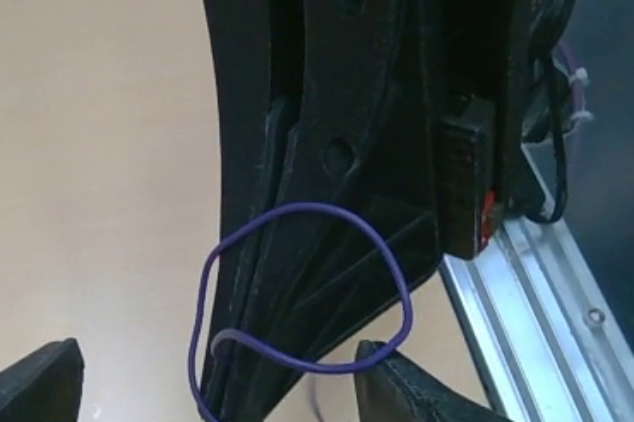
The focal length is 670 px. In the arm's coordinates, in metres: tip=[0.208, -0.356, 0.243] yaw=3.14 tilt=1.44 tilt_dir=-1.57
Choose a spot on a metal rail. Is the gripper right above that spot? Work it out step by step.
Metal rail: pixel (562, 338)
Going straight down, the gripper lands at: (223, 395)
Gap right in the picture ≈ 0.192 m
Gap up in the picture ≈ 0.112 m
Picture right, in the arm's axes = (cos(yaw), sin(yaw)) = (cos(3.14), sin(3.14)) = (-1.000, 0.002)
Picture up, in the arm's axes = (-sin(yaw), cos(yaw)) = (-0.002, -1.000)
Move = gap right × picture right + gap up × picture up = 0.192 × (-1.000, 0.002) + 0.112 × (-0.002, -1.000) = (-0.192, -0.112) m
Goal = tip + move = (0.208, -0.356) + (-0.192, -0.112) = (0.016, -0.468) m
Length of the move = √((-0.192)² + (-0.112)²) = 0.222 m
Lined up (within 0.02 m)? 0.222 ≥ 0.02, so no
